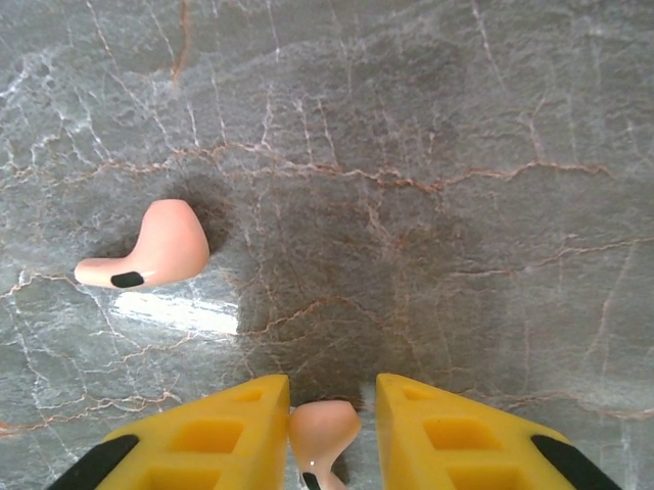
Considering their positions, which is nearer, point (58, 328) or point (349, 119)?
point (349, 119)

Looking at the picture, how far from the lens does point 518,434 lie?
0.207 feet

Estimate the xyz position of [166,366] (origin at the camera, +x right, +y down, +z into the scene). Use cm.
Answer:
(-4.0, 3.1, 9.7)

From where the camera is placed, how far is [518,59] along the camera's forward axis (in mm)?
69

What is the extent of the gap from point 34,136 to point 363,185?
70mm

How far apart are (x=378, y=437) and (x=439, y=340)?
0.084 feet

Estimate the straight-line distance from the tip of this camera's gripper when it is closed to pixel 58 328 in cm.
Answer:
6.9

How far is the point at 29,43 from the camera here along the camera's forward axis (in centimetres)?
7.7

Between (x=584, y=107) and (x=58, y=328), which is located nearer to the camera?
(x=584, y=107)

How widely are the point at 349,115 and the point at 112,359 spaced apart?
0.082 metres

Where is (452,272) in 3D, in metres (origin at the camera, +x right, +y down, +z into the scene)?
(0.025, 0.006, 0.082)

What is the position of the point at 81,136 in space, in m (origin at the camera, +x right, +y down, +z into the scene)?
(-0.052, -0.022, 0.082)

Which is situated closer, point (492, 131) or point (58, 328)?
point (492, 131)

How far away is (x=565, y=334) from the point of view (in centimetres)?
8.4

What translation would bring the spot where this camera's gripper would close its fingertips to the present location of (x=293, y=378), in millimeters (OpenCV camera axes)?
(-9, -3, 1)

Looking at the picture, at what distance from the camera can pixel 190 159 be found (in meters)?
0.081

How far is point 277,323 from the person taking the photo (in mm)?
90

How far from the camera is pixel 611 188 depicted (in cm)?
7.4

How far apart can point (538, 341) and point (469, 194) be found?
0.118 ft

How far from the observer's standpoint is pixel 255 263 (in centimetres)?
8.6

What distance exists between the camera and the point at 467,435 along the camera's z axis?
0.070m

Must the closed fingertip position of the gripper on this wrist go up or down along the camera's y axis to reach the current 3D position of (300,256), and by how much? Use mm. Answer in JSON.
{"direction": "up", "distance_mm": 32}

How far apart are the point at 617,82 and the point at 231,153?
0.071 m

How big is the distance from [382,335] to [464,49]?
0.193 ft

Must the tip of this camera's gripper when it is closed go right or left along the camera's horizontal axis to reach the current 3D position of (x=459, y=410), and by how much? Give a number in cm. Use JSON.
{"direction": "right", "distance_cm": 2.3}
